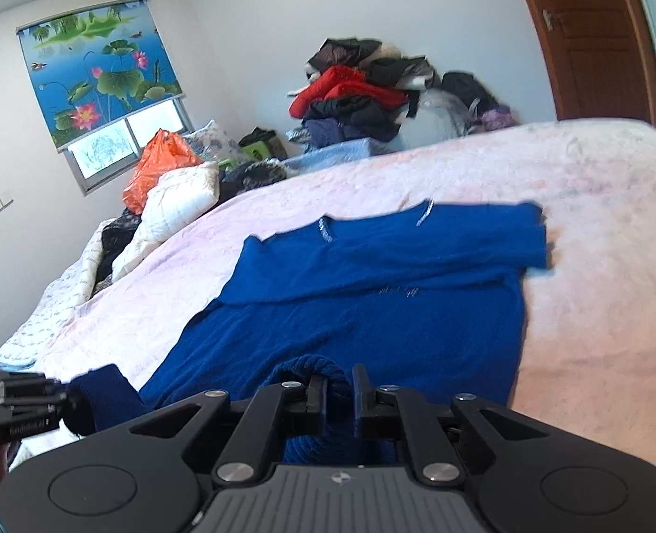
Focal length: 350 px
Q1. Estimate how far from the lens the point at (273,333) is.
A1. ~38 centimetres

Q2. Which is farther from the spot the photo was taken from, the soft pink blanket at (602,237) or the puffy white quilt at (175,204)?
A2. The puffy white quilt

Q3. Along the viewing direction, how far away is the point at (90,221)?
A3. ~201 centimetres

